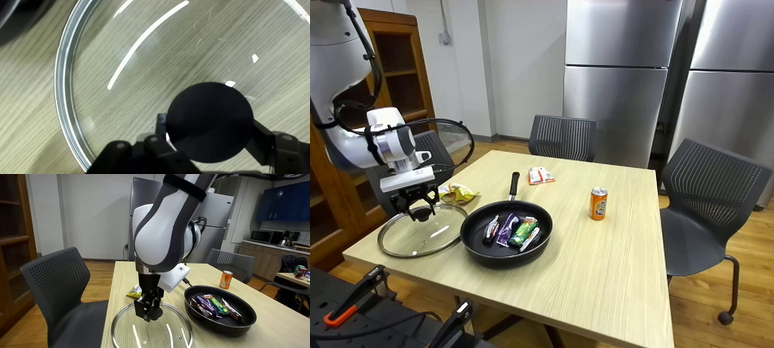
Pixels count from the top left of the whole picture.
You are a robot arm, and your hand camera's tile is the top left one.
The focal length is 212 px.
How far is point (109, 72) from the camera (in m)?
0.208
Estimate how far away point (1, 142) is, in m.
0.240
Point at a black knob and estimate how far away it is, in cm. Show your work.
Position in the image: (210, 122)
Endpoints: (169, 106), (250, 138)
Apparent span = √((250 - 169)² + (138 - 106)²) = 87 px
Physical span ≈ 5.7 cm
Depth = focal length · physical span / apparent span = 212 · 5.7 / 87 = 13.9 cm
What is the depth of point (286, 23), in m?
0.182
